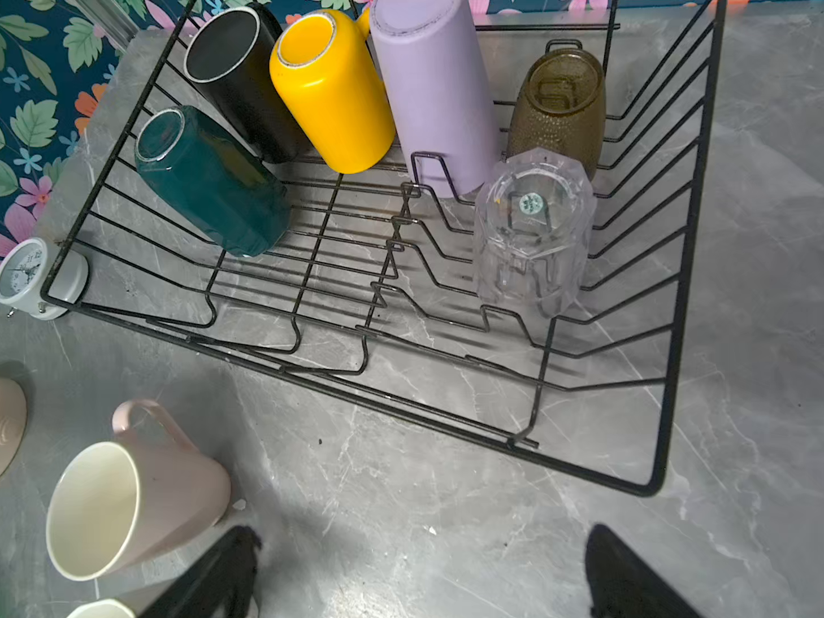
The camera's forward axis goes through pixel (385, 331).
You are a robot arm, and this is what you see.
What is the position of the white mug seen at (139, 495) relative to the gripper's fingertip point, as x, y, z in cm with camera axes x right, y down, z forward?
-17.9, 5.3, 15.3
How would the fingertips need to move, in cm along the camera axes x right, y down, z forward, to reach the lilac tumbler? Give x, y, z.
0.5, -20.9, 12.4
